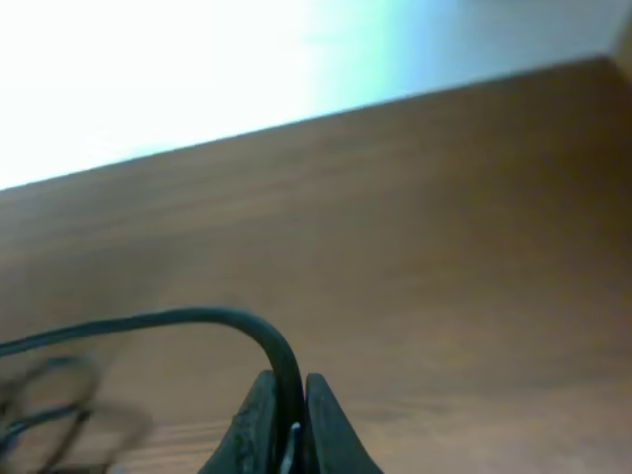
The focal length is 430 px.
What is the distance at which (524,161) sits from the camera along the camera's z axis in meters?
0.557

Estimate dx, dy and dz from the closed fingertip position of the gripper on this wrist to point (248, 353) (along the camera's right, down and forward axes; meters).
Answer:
(-0.070, 0.093, 0.370)

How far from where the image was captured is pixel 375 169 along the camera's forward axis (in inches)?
22.60

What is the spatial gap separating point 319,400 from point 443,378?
394 millimetres

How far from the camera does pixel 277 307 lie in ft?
1.604

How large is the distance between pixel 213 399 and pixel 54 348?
21.2 centimetres

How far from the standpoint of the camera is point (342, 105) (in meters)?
0.628

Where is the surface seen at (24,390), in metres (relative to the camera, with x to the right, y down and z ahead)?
(-0.333, 0.175, 0.468)

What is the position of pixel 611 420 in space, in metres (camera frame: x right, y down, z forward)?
(0.270, 0.168, 0.400)

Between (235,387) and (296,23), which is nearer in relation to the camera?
(235,387)

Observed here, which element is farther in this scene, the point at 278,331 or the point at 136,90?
the point at 136,90

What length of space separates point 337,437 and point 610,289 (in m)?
0.504

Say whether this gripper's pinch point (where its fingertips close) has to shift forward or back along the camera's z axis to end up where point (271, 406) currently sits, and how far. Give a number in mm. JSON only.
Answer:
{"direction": "back", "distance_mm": 20}

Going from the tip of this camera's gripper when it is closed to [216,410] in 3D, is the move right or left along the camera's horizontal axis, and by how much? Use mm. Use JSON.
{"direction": "left", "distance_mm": 99}

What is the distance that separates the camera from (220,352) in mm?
468

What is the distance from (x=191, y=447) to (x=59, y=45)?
0.460 m

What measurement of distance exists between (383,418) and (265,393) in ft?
1.237

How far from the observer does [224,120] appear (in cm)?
60.8

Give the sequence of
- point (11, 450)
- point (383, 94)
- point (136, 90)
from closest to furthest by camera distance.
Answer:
point (11, 450)
point (136, 90)
point (383, 94)

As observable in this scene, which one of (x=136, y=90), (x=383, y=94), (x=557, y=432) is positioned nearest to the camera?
(x=557, y=432)

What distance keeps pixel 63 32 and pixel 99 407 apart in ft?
1.355

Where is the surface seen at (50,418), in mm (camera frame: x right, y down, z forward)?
(-289, 198, 449)

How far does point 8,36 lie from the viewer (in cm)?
44.4

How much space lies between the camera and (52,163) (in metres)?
0.612

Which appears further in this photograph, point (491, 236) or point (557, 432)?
point (491, 236)

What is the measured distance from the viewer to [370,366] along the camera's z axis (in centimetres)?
44.5

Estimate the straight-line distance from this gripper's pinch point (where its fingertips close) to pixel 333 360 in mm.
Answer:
370
